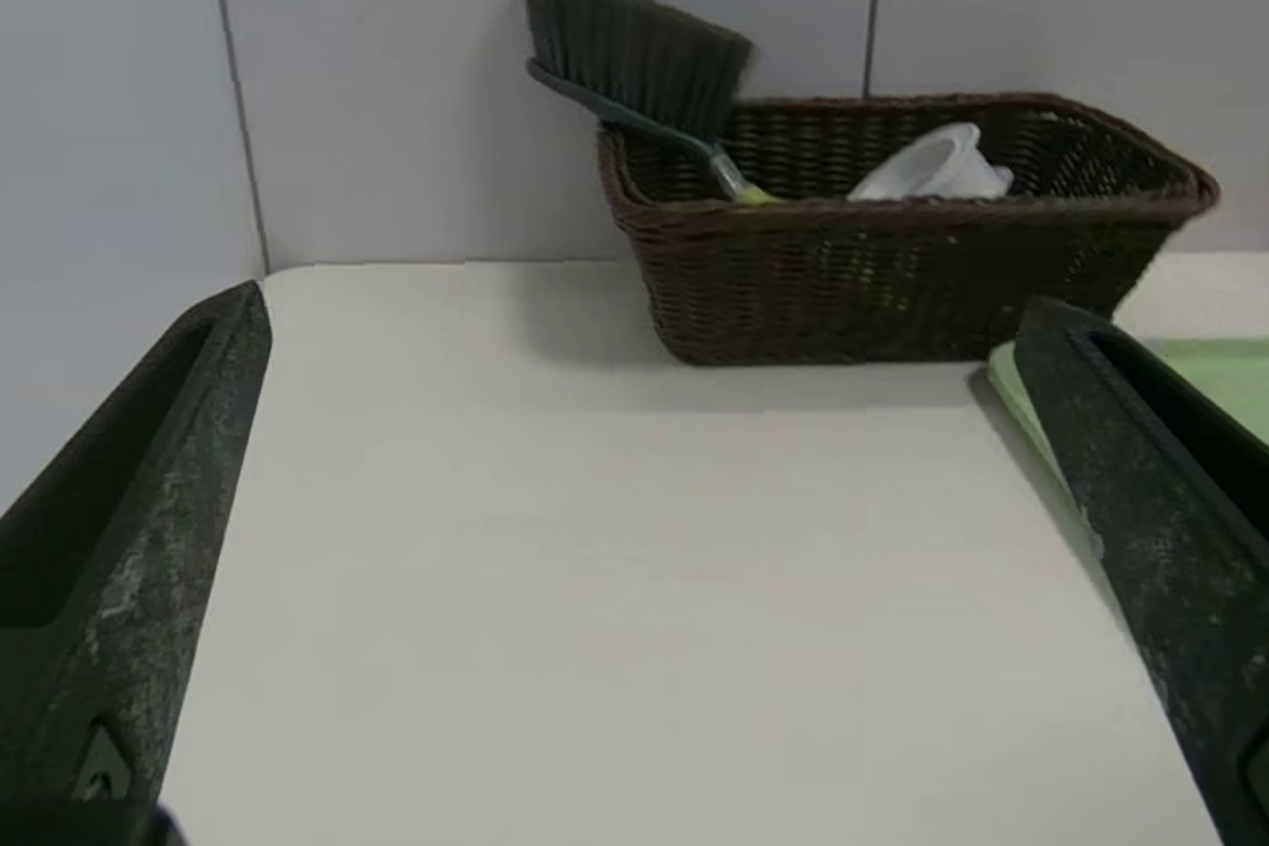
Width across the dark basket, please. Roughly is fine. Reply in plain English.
Close to 26 cm.

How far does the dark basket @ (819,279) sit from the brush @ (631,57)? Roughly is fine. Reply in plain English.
roughly 17 cm

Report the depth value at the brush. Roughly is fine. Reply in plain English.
57 cm from the camera.

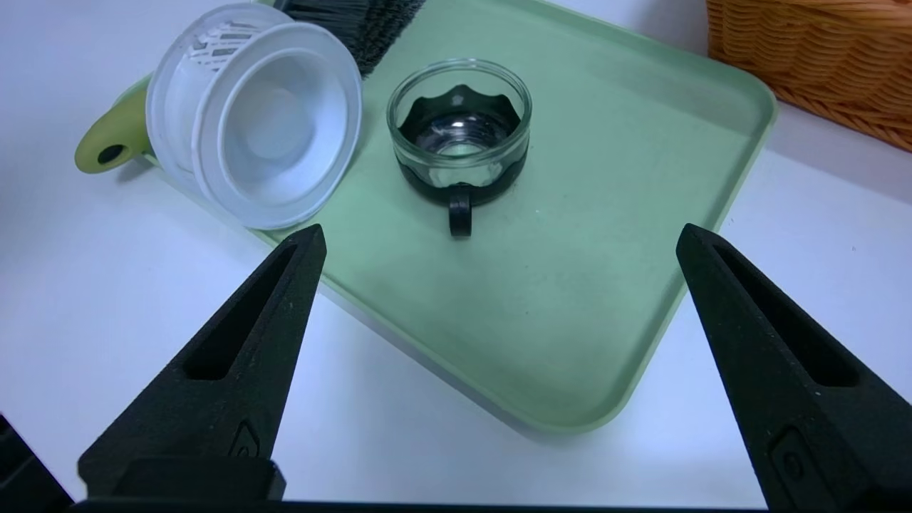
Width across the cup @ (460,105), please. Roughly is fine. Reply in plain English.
Close to 8 cm.

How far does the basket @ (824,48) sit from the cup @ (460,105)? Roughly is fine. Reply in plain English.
roughly 20 cm

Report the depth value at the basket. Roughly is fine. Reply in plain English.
25 cm from the camera.

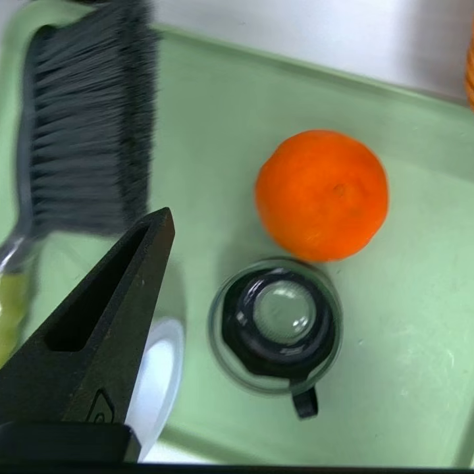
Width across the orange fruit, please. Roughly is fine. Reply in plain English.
Close to 7 cm.

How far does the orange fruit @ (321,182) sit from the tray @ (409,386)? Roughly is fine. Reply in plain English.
roughly 15 cm

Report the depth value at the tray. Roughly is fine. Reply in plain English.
28 cm from the camera.

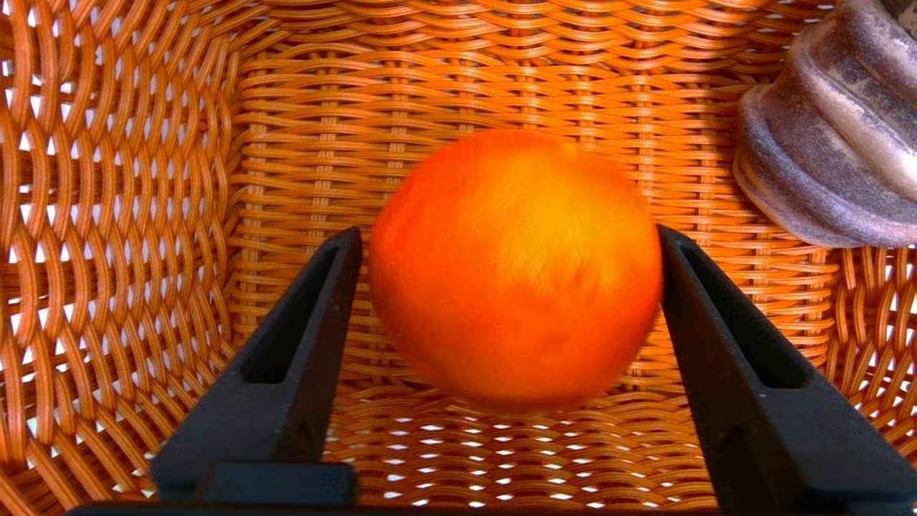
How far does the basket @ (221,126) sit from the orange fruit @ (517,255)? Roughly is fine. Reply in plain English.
roughly 12 cm

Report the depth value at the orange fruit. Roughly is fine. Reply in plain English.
9 cm from the camera.

